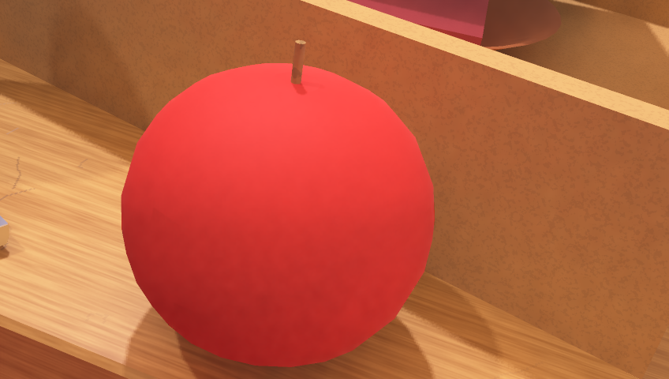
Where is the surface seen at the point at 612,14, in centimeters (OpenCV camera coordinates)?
(20.5, -12.9, 54.6)

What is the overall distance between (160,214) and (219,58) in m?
0.113

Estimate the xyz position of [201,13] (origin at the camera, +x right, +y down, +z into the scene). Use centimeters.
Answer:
(-4.7, -6.3, 26.3)

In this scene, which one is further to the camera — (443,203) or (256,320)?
(443,203)

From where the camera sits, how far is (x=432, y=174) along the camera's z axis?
23.3 centimetres

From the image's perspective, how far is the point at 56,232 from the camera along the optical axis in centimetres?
23.9

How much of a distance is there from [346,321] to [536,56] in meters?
0.316

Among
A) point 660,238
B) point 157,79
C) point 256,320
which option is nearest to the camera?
point 256,320

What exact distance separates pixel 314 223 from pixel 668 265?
10.4 centimetres

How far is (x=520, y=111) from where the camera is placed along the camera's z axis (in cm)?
20.8

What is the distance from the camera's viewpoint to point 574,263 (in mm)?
216

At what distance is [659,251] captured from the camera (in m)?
0.200

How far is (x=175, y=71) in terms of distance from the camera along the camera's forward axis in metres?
0.281

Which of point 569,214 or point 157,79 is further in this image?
point 157,79

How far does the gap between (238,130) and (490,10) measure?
0.350m

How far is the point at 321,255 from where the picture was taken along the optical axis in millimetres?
160

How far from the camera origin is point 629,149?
7.67 inches

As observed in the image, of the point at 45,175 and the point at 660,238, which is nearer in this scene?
the point at 660,238

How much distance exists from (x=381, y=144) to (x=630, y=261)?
85mm

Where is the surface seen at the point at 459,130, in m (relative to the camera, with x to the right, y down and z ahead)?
(0.037, -0.018, 0.222)

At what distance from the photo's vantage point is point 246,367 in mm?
200

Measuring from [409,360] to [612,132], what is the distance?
0.275 ft

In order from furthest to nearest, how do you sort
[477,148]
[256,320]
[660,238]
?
1. [477,148]
2. [660,238]
3. [256,320]
